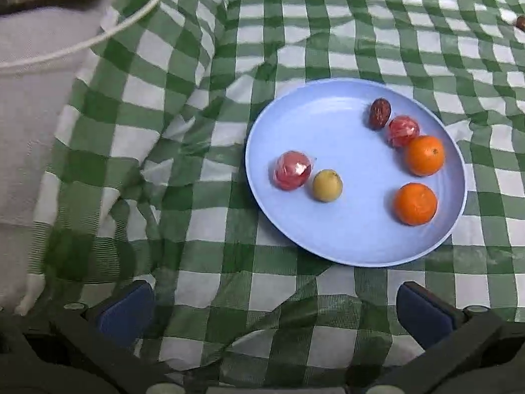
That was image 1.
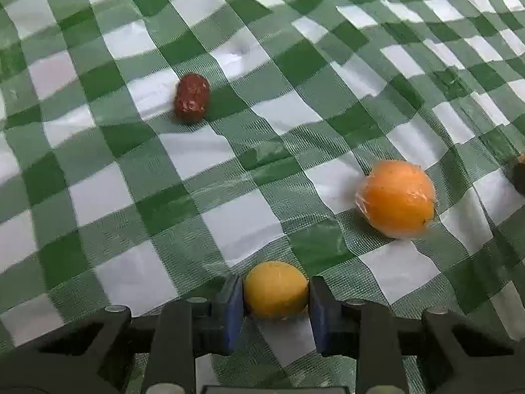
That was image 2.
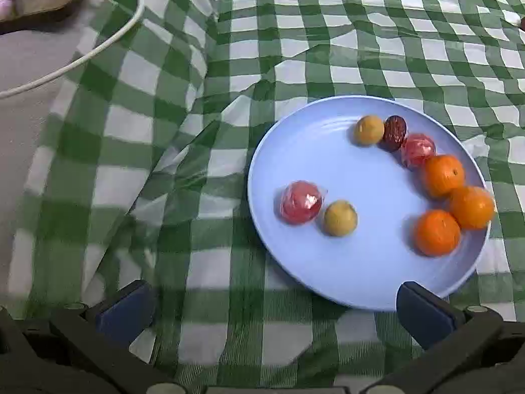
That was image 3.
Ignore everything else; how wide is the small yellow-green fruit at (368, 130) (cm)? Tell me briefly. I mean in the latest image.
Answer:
Something like 2.9 cm.
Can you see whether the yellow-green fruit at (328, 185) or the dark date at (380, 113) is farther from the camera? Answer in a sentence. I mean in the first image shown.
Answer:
I think the dark date.
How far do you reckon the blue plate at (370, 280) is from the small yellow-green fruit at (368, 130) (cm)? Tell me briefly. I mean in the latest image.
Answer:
Somewhere around 13.3 cm.
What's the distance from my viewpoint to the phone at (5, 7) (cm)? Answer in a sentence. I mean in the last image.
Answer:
The camera is 19.9 cm from the phone at (5, 7).
